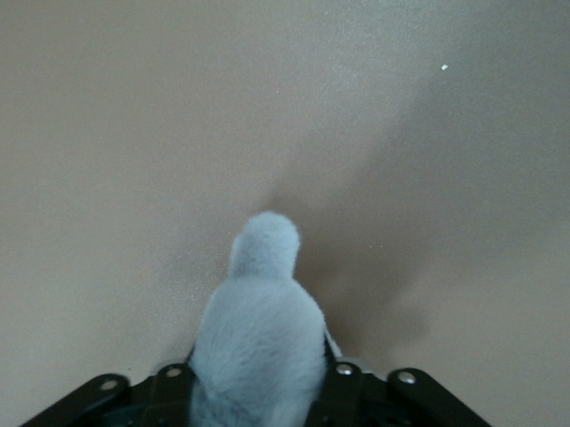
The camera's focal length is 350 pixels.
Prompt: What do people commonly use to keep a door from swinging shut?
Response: A doorstop

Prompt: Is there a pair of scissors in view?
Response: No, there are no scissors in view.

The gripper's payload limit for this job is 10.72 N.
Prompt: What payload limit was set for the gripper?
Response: The payload limit was set at 10.72 N.

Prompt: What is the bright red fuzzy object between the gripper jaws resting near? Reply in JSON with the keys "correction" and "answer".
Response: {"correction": "The fuzzy object is pale bluish-grey, not bright red.", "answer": "It is near a plain greyish-beige surface."}

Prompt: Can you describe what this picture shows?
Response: A pale, fuzzy, soft-looking object sits between the black jaws of a gripper, in front of a plain greyish surface with a soft shadow on it.

Prompt: How far is the small fluffy white plush toy near (260, 329) from the end effector fingertips? Tell me briefly.
Response: Estimated at 5.0cm.

